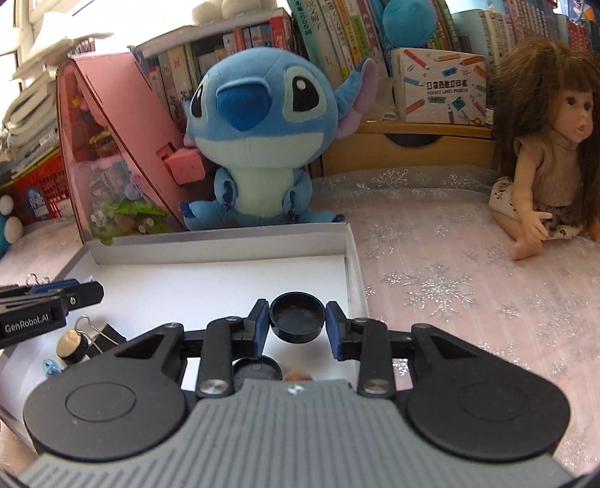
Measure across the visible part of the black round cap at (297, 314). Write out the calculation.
Real size ≈ 3.0 cm
Edge pixels: (297, 291), (297, 344)
Size in pixels = 344 - 291 = 53 px
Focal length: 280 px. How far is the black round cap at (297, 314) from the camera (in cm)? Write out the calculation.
Distance = focal length · real size / size in pixels = 280 · 3.0 / 53 = 15.8 cm
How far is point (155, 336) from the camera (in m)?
0.076
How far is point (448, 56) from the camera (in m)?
0.251
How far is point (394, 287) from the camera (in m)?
0.210
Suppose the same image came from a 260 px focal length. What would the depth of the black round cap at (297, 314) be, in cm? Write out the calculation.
Distance = focal length · real size / size in pixels = 260 · 3.0 / 53 = 14.7 cm
